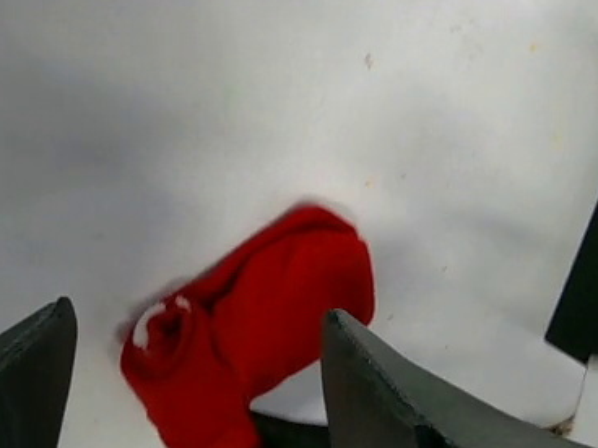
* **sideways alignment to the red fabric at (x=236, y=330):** right 11 mm
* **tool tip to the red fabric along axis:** 54 mm
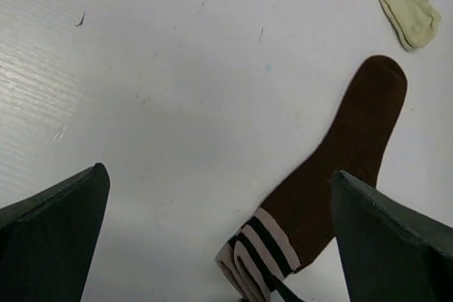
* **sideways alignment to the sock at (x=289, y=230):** right 58 mm
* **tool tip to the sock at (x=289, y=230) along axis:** 92 mm
